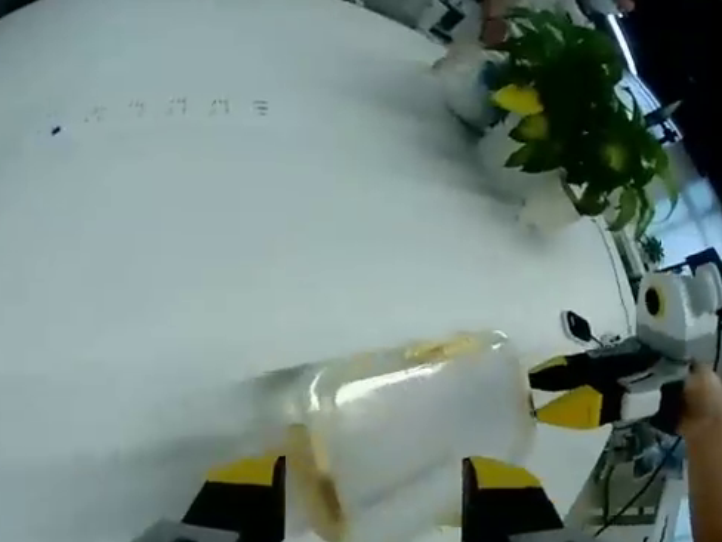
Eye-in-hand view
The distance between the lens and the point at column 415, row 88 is 46.9cm.
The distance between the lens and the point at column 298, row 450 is 16.7cm.
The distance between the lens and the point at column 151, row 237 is 17.7cm.
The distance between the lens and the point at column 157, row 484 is 12.0cm.
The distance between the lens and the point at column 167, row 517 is 11.3cm.
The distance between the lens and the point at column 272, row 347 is 19.4cm.
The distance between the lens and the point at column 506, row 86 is 29.7cm.
